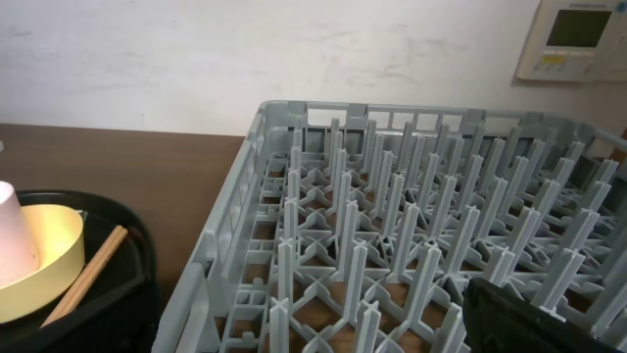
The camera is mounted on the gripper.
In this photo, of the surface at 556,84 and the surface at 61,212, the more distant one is the surface at 556,84.
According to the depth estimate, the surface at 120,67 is 580 mm from the camera.
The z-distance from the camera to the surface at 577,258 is 244 mm.
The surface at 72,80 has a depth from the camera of 592 mm.
